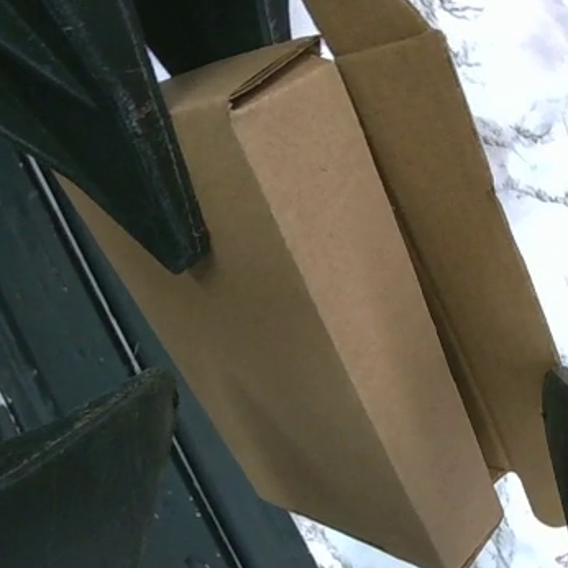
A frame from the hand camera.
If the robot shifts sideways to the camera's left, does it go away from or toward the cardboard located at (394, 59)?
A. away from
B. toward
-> A. away from
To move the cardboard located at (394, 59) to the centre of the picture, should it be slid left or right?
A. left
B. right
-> A. left
